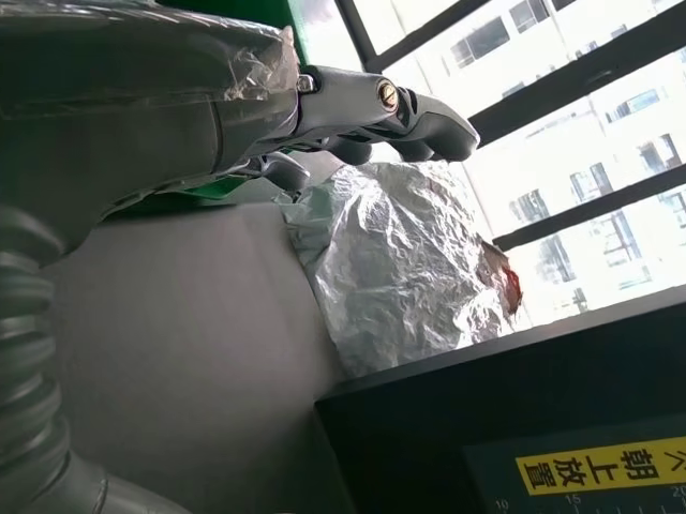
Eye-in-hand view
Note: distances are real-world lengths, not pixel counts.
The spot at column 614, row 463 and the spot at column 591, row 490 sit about 0.9 inches from each other.
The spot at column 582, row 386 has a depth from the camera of 9.3 inches.
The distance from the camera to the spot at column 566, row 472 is 9.7 inches.
